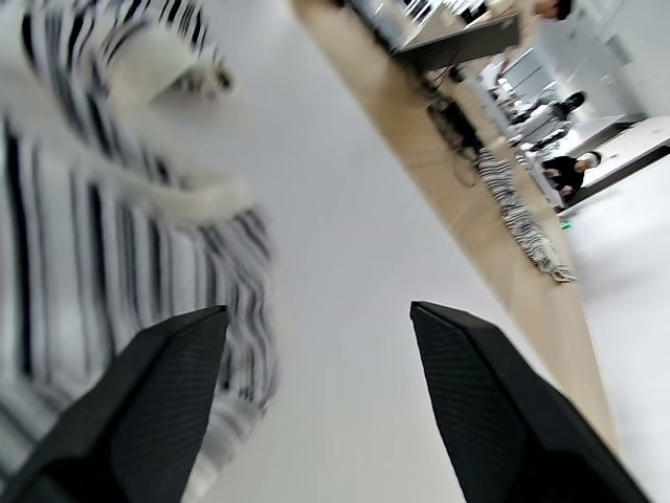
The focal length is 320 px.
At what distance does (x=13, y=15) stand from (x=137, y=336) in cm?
15.3

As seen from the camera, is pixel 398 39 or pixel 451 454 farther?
pixel 398 39

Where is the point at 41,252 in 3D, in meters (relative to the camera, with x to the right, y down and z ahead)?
(-0.087, -0.007, 0.095)

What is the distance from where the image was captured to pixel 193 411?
79 millimetres

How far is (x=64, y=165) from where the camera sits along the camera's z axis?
0.110 meters

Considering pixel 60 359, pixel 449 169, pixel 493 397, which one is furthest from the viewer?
pixel 449 169

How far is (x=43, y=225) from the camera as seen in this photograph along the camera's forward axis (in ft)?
0.321

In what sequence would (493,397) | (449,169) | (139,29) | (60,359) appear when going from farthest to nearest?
1. (449,169)
2. (139,29)
3. (60,359)
4. (493,397)

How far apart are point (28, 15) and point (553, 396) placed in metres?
0.221

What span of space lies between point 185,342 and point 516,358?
72 millimetres

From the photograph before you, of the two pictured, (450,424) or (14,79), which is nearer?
(450,424)

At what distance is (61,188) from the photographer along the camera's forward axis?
0.347 feet

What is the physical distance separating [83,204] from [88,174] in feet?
0.045

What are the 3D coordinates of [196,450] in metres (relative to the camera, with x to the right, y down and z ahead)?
(-0.034, 0.044, 0.080)

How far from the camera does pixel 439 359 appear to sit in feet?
0.275

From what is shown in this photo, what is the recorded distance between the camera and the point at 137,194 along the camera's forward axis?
12.3 cm

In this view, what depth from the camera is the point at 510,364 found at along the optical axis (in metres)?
0.063

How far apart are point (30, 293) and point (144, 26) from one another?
0.550 ft

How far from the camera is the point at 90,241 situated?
0.344 feet

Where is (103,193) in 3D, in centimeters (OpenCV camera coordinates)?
(-8.2, -2.9, 11.5)

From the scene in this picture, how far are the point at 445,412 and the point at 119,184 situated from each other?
13.5 centimetres

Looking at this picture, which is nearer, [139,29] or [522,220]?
[139,29]

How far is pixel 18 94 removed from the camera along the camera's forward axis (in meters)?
0.109
